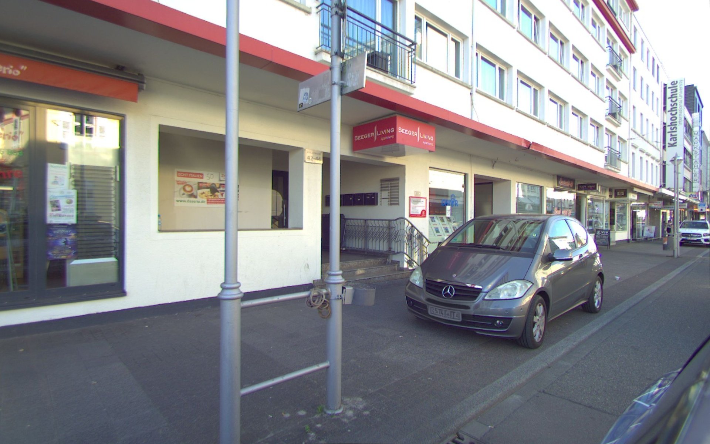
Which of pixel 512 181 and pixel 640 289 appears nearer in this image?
pixel 640 289

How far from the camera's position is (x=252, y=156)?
27.7ft

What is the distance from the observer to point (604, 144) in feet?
69.5

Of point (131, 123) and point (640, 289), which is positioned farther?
point (640, 289)

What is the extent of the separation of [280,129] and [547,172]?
12.7 meters

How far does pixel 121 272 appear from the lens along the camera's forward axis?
5030 mm

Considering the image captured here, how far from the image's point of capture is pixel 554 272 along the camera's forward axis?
4.61 metres

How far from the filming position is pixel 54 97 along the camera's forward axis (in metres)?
4.50

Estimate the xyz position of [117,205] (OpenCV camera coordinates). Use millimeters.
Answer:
(-3234, -166, 5108)

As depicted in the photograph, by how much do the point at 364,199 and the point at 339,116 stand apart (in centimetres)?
708

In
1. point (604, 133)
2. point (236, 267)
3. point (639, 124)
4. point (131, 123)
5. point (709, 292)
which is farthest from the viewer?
point (639, 124)

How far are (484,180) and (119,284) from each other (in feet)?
40.5

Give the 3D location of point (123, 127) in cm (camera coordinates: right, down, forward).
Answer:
(-312, -120, 505)

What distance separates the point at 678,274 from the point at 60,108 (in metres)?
14.5

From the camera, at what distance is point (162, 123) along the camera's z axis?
5.31 m

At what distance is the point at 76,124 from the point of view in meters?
9.13

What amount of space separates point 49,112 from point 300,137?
12.1ft

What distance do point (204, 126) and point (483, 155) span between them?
8761 millimetres

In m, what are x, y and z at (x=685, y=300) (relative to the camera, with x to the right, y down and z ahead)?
(6.36, 1.52, 6.96)

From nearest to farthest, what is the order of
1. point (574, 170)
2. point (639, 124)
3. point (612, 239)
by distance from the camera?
point (574, 170), point (612, 239), point (639, 124)

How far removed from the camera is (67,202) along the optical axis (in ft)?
15.4

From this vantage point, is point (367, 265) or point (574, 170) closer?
point (367, 265)

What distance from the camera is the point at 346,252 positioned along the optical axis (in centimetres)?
988
